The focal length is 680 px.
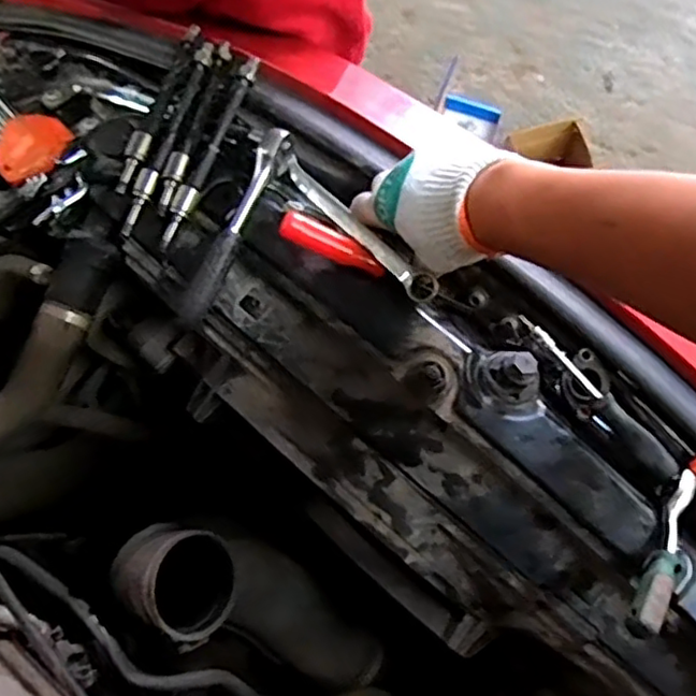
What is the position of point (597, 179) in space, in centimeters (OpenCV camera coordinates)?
(13.8, -9.3, 37.4)

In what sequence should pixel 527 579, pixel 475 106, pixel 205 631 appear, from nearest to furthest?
pixel 527 579 < pixel 205 631 < pixel 475 106

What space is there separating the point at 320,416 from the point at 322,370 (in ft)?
0.13

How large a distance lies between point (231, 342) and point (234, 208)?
11.4 cm

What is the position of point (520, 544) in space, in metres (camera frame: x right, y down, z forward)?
(0.140, 0.159, 0.541)

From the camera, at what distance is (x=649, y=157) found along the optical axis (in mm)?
1308

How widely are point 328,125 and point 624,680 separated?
0.53 metres

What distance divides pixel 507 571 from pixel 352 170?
0.37 metres

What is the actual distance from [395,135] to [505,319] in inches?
7.67

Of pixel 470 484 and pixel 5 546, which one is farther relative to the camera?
pixel 5 546

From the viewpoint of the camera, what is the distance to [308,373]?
0.57 metres

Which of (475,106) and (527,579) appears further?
(475,106)

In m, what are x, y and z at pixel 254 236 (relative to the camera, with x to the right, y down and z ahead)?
(-0.079, -0.093, 0.578)

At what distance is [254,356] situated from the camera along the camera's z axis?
59.5cm

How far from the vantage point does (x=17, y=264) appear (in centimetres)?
61.0

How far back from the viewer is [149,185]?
0.58m

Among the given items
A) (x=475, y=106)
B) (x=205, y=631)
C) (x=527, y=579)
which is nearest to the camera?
(x=527, y=579)

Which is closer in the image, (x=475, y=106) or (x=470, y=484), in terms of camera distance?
(x=470, y=484)

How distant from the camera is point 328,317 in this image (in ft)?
1.85

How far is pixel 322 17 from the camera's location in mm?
689

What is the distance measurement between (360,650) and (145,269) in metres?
0.45

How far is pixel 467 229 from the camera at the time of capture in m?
0.47

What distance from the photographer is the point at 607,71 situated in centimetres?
134.8
